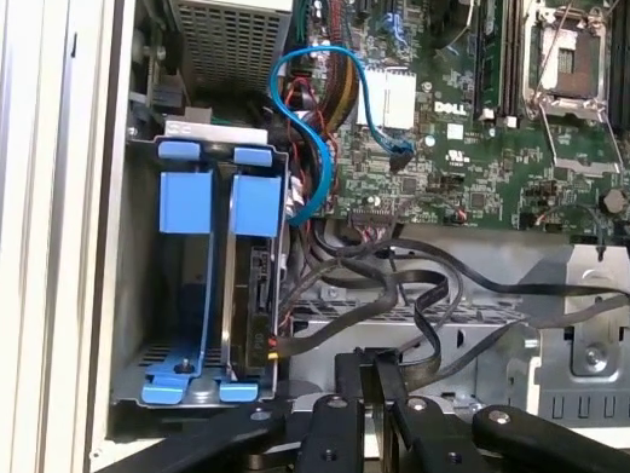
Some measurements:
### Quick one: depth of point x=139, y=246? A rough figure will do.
around 24cm

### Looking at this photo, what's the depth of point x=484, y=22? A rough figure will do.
around 36cm

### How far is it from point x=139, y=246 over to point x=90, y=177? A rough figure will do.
around 13cm

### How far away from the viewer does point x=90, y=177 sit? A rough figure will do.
around 34cm

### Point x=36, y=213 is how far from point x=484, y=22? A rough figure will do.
around 36cm

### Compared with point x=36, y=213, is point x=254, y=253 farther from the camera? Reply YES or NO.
NO

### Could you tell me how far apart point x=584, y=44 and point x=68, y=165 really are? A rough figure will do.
around 42cm

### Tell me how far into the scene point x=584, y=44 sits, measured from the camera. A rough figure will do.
around 39cm

